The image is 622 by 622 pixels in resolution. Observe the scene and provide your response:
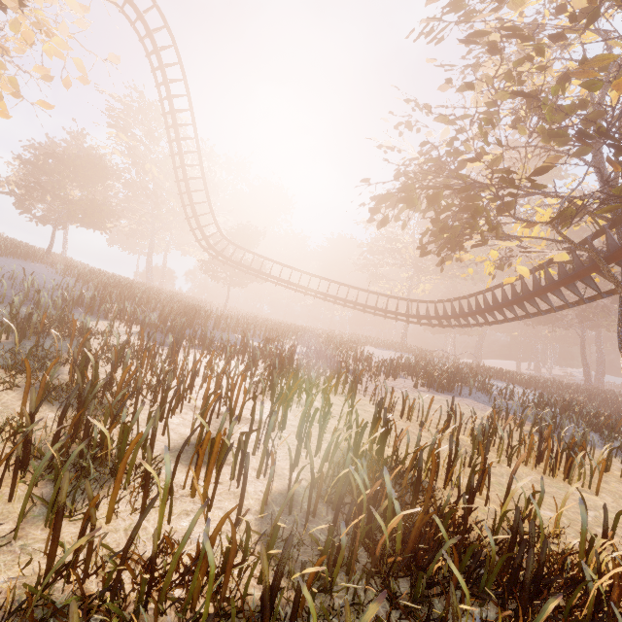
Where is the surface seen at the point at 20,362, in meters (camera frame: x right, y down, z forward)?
(-7.09, 1.27, 7.60)

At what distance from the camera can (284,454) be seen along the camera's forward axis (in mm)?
6238

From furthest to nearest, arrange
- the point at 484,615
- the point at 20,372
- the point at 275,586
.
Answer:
the point at 20,372 → the point at 484,615 → the point at 275,586

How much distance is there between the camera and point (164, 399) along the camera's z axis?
6.42 meters

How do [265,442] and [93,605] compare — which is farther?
[265,442]

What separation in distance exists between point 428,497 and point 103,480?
4817 mm

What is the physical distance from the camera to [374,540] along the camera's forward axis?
393 cm

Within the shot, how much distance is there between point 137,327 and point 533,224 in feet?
54.1

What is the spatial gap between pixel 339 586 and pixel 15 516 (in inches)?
145

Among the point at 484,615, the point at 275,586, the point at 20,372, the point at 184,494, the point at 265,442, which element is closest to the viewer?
the point at 275,586

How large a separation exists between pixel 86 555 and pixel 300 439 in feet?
11.0

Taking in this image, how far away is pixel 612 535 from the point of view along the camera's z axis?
18.2 ft

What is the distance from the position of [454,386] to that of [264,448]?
17.1 metres

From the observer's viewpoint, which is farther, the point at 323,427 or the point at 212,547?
the point at 323,427

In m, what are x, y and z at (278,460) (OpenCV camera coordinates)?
(-0.62, 2.86, 5.96)

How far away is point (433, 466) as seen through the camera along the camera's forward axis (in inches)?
197

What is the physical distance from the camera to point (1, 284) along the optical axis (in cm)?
1476

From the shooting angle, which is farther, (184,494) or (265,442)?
(265,442)

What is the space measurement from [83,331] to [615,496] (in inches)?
637

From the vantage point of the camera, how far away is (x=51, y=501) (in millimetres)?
3381

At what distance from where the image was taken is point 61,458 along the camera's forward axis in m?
4.39

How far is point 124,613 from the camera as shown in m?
2.56

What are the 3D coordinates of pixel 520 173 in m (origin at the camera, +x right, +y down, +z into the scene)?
(7.68, -5.04, 11.40)
